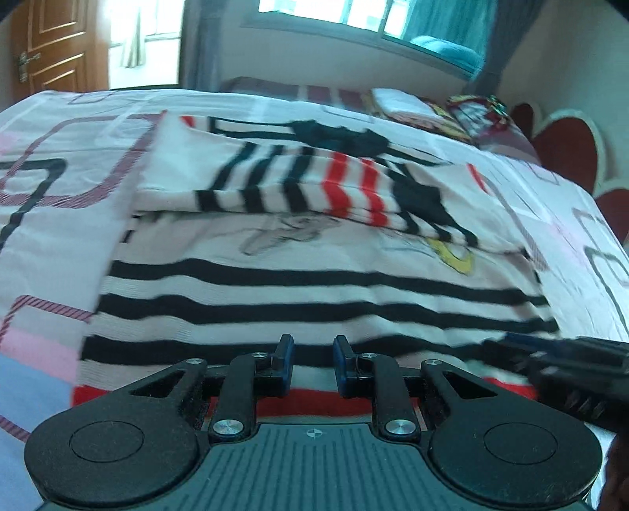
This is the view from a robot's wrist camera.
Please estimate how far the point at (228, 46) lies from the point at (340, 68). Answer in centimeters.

74.7 cm or so.

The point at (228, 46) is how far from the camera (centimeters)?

Maybe 137.8 cm.

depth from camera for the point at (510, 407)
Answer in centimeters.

6.1 cm, roughly.

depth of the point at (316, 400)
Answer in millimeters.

Maybe 163 mm.

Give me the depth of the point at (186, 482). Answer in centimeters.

About 4.3 cm.

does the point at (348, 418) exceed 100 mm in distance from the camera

Yes

